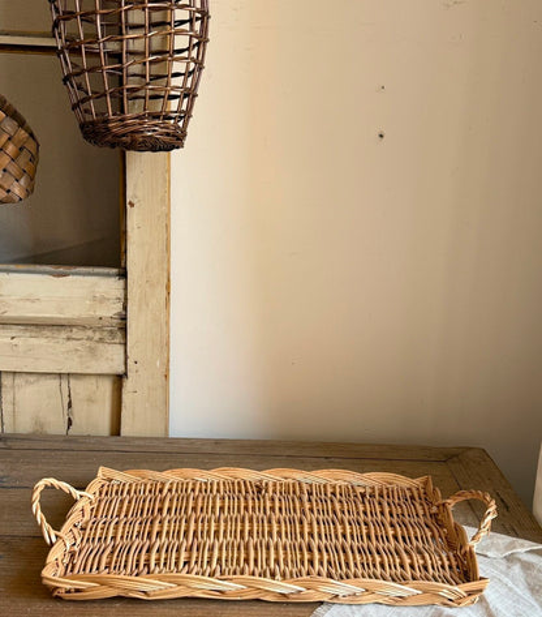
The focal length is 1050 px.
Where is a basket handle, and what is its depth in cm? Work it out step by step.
Pixel: (38, 508)
Endpoints: (46, 541), (59, 480)
Size in pixels = √((59 − 46)² + (541 − 480)²) = 62 px
True size ≈ 6.6 cm
Distance from the camera = focal length × true size ÷ size in pixels = 1050 × 6.6 ÷ 62 = 111.8 cm
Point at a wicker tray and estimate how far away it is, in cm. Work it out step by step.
Pixel: (263, 538)
Endpoints: (44, 534), (474, 541)
Size in pixels = √((474 − 44)² + (541 − 534)²) = 430 px
True size ≈ 46.4 cm
Distance from the camera = focal length × true size ÷ size in pixels = 1050 × 46.4 ÷ 430 = 113.3 cm
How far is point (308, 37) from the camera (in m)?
1.40
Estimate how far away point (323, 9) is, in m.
1.39
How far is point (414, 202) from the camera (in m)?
1.45
